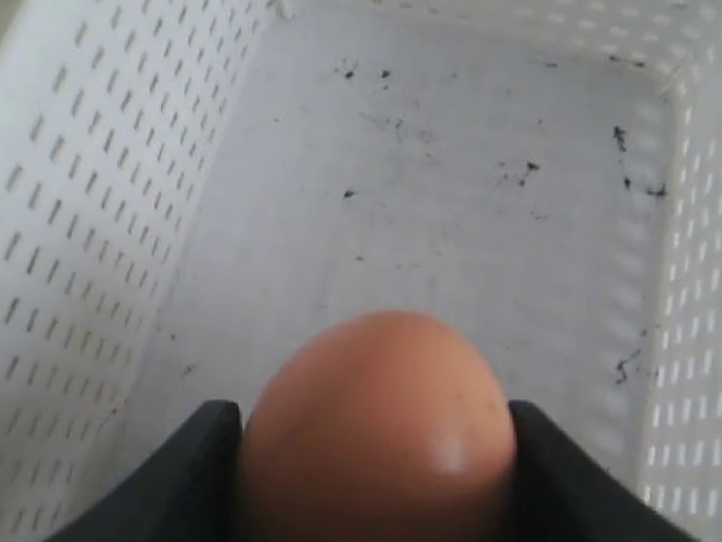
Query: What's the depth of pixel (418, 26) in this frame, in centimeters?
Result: 21.3 centimeters
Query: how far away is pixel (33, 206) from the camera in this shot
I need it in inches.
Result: 4.9 inches
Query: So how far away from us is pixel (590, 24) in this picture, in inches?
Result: 7.7 inches
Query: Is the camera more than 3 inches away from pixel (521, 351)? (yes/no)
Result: Yes
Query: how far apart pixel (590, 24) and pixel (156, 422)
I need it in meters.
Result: 0.158 meters
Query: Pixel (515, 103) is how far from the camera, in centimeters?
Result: 20.4 centimeters
